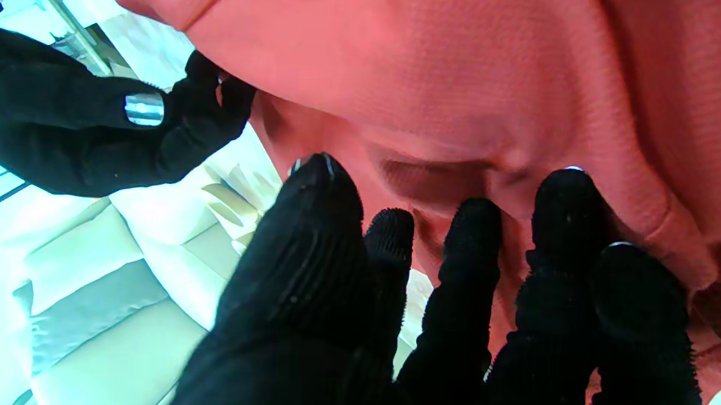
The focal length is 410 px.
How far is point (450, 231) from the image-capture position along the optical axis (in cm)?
14.4

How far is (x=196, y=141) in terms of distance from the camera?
0.231m

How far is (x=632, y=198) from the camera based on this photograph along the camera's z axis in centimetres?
8.8

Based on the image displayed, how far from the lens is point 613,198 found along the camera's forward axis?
9.2cm

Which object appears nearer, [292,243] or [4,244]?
[292,243]

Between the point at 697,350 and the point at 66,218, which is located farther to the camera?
the point at 66,218

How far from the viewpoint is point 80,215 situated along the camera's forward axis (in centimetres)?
98.5

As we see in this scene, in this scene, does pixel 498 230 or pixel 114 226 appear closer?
pixel 498 230

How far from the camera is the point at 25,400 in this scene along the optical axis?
0.655m

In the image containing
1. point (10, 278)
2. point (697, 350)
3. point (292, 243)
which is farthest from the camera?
point (10, 278)

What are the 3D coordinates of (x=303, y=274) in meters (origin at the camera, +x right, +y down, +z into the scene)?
(-0.009, 0.012, 0.068)

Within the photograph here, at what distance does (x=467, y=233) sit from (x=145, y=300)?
2.440 ft

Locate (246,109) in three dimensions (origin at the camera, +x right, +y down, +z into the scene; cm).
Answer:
(-6.6, -5.5, 24.9)

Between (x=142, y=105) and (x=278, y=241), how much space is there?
157mm

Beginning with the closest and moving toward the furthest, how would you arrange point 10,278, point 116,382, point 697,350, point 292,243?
point 292,243, point 697,350, point 116,382, point 10,278

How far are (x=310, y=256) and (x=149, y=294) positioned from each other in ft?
2.565

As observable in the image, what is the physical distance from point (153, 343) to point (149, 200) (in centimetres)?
37.6

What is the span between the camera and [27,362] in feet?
2.306

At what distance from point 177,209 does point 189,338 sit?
0.319 meters

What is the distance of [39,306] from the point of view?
0.790m

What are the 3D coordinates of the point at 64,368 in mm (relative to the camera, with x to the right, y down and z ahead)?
(-450, 254, 670)

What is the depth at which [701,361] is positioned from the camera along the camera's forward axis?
11.1cm
